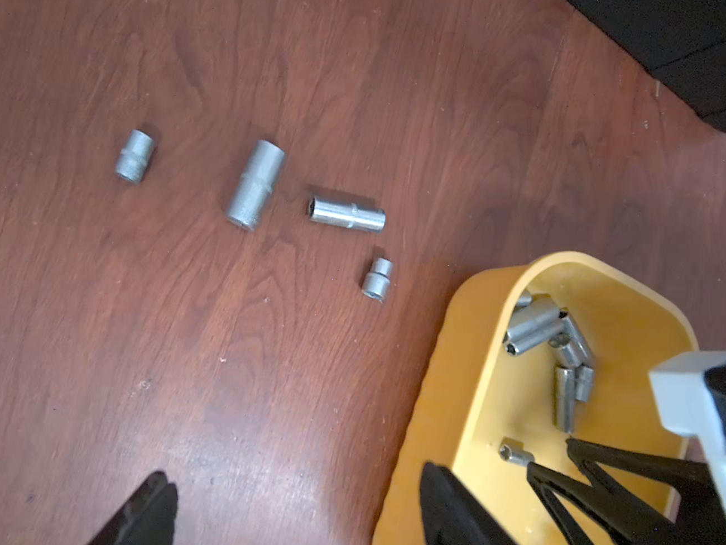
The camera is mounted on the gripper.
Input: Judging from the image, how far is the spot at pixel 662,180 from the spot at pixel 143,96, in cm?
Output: The 3D distance between the spot at pixel 662,180 and the spot at pixel 143,96 comes to 41.3 cm.
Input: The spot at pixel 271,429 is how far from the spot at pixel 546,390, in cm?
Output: Measured in 3D, the distance from the spot at pixel 546,390 to the spot at pixel 271,429 is 21.4 cm.
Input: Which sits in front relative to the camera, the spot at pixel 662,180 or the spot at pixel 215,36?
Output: Weighing the spot at pixel 662,180 against the spot at pixel 215,36 for camera distance, the nearer is the spot at pixel 215,36.
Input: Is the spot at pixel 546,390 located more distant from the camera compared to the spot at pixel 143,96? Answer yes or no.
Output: Yes.
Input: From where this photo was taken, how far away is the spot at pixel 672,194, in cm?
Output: Along the camera's viewing axis, the spot at pixel 672,194 is 37.2 cm out.
